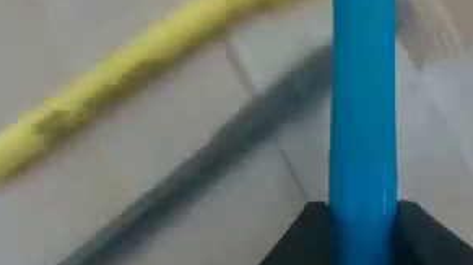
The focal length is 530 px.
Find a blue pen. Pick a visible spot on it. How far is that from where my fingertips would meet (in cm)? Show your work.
Where the fingertips would meet: at (358, 224), depth ≈ 10.9 cm
Blue pen: at (363, 148), depth ≈ 10.0 cm
Forward = object depth − fingertip depth = 10.0 − 10.9 = -0.9 cm
Right of the fingertips ≈ 0.0 cm
Down from the fingertips ≈ -1.6 cm
Straight-line distance = √(forward² + right² + down²) = √((-0.9)² + 0.0² + (-1.6)²) = 1.8 cm
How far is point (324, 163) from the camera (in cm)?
14.1
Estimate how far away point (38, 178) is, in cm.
13.3
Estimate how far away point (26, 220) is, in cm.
13.1
